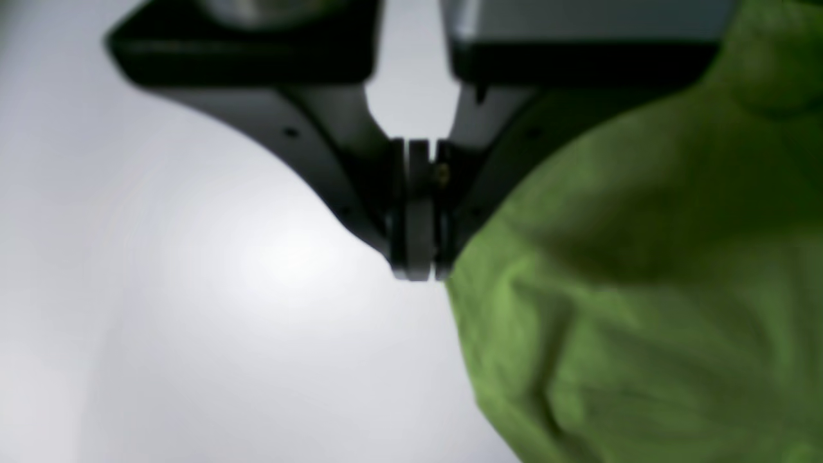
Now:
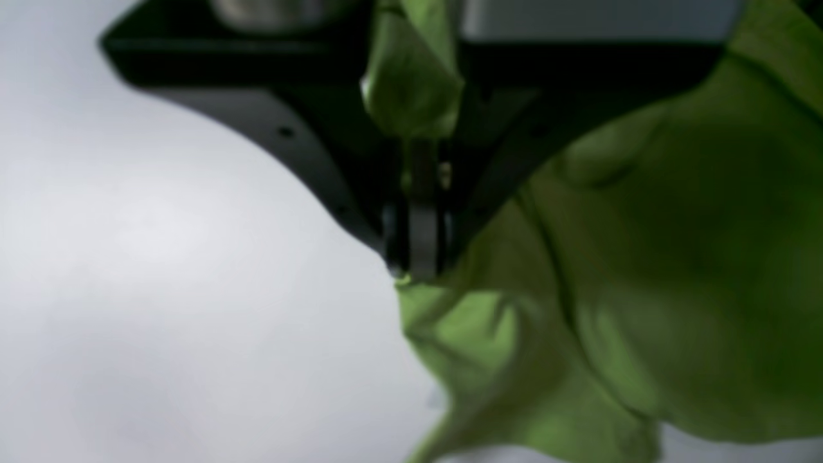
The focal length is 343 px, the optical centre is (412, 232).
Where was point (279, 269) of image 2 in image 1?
[447, 319]
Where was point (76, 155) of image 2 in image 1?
[281, 237]
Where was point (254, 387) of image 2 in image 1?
[442, 430]
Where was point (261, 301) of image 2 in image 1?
[435, 349]
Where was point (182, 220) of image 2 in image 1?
[363, 281]
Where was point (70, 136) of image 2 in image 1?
[273, 222]
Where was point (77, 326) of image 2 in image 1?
[301, 375]
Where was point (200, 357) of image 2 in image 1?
[394, 400]
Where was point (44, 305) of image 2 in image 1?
[275, 359]
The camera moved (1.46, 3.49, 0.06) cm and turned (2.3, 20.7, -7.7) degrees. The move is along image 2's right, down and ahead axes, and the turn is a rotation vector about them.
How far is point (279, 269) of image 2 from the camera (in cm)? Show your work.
Match in image 1: (447, 319)
Lens distortion: small
Without the rotation = (447, 319) rotated by (-2.3, -20.7, 7.7) degrees = (307, 333)
Parallax in y = 333 − 269 = 64 px
Pixels from centre = 333 − 232 = 101 px
Depth = (focal length × move down − pixels from centre × move ahead) / parallax = (343 × 3.49 − 101 × 0.06) / 64 = (1197.07 − 6.06) / 64 = 1191.01 / 64 = 18.6 cm
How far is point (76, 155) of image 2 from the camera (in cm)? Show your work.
Match in image 1: (281, 237)
Lens distortion: small
Without the rotation = (281, 237) rotated by (-2.3, -20.7, 7.7) degrees = (107, 222)
Parallax in y = 222 − 155 = 67 px
Pixels from centre = 222 − 232 = -10 px
Depth = (focal length × move down − pixels from centre × move ahead) / parallax = (343 × 3.49 − (-10) × 0.06) / 67 = (1197.07 − (-0.6)) / 67 = 1197.67 / 67 = 17.9 cm
